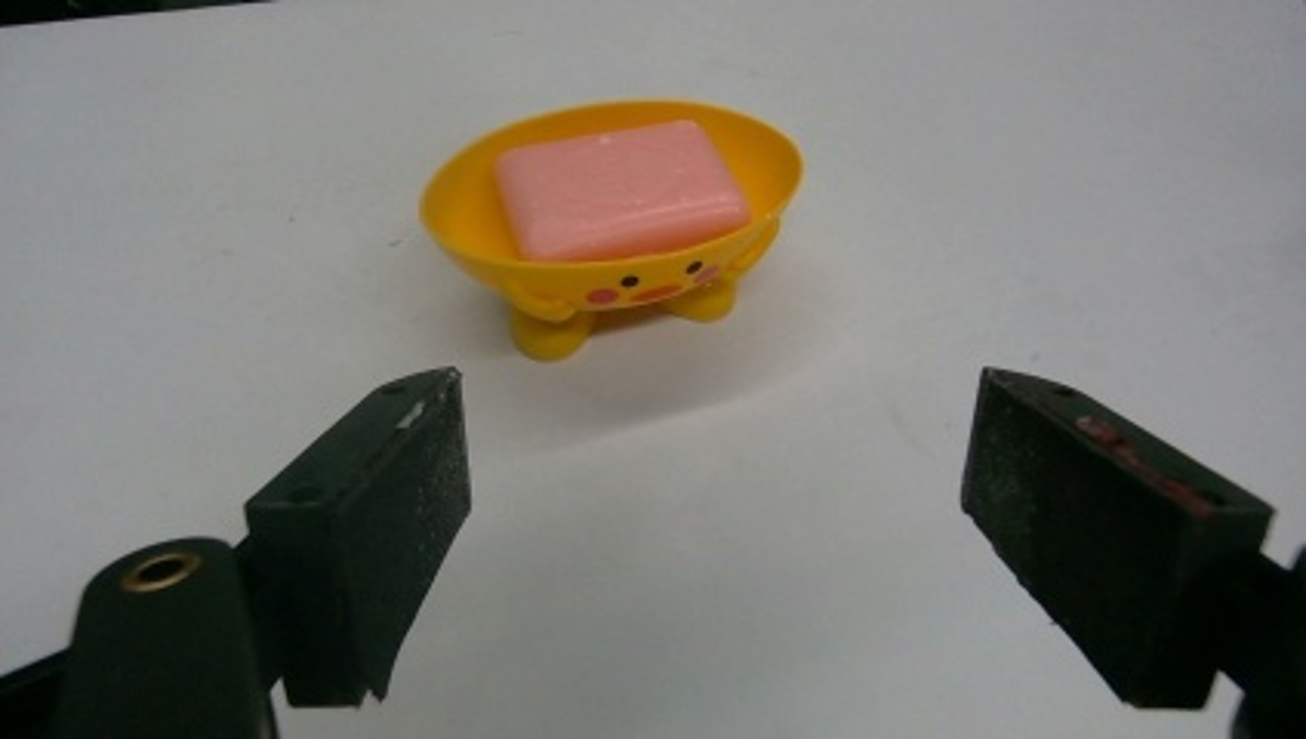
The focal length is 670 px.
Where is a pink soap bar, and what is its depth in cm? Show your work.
Pixel: (623, 192)
Edges: (509, 213), (730, 176)
Size in the image = √((730 - 509)² + (213 - 176)²) = 224 px
True size ≈ 7.4 cm
Distance from the camera = focal length · true size / size in the image = 670 · 7.4 / 224 = 22.1 cm
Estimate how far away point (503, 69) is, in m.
0.338
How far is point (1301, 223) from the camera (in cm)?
33.1
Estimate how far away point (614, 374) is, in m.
0.240
